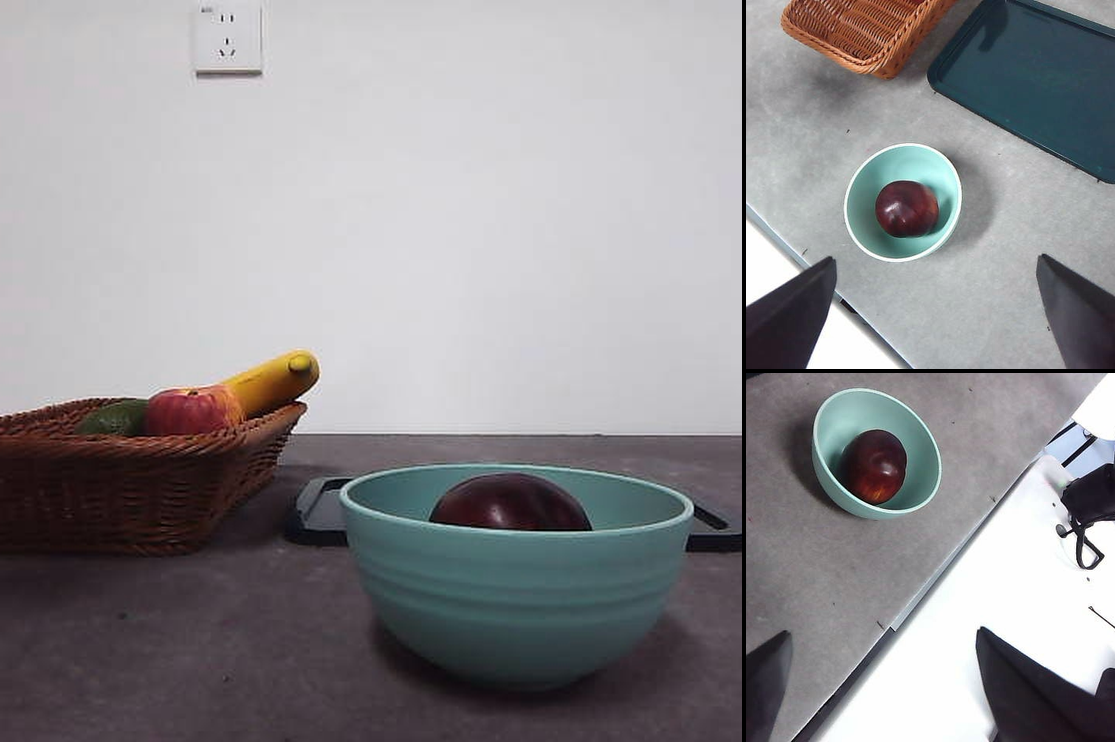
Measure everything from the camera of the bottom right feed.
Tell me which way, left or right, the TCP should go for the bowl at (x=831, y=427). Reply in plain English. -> The answer is left.
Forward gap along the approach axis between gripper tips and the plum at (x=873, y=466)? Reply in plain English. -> 20.0 cm from the fingertips.
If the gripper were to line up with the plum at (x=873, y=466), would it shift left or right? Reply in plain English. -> Left.
